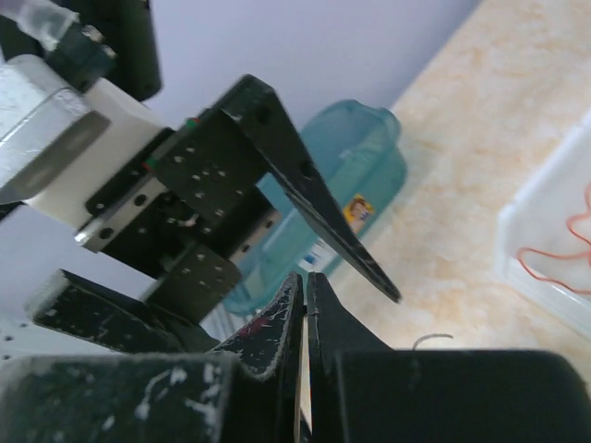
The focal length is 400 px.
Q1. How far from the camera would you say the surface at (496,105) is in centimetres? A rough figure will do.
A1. ~53cm

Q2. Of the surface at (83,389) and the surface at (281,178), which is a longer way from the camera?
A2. the surface at (281,178)

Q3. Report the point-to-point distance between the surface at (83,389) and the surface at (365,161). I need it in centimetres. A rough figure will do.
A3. ~67cm

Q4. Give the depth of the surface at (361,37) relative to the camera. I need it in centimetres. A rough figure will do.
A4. ~69cm

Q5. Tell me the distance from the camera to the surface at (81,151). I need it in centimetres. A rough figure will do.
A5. ~16cm

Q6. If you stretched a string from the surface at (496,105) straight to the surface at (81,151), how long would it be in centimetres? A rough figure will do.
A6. ~53cm

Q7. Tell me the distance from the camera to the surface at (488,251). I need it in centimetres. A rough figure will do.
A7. ~42cm

